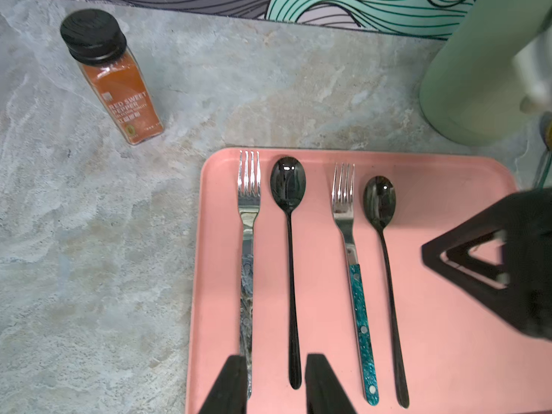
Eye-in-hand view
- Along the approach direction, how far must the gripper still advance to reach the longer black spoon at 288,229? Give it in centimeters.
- ~17.1 cm.
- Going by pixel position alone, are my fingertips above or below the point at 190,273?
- Below.
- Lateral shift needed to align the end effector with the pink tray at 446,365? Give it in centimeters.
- 16.1 cm to the right.
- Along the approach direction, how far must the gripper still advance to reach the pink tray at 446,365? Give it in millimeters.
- ~93 mm.
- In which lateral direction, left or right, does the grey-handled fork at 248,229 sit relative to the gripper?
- Left.
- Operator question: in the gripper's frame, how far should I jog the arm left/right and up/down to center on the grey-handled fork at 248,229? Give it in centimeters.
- 3.0 cm to the left, then 3.5 cm down.
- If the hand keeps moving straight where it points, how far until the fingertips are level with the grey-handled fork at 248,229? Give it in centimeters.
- ~16.6 cm.
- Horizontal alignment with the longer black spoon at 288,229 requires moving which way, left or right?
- Right.
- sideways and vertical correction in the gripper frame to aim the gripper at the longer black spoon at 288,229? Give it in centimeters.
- 1.2 cm to the right, then 3.8 cm down.
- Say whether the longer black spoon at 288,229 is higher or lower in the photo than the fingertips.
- Higher.
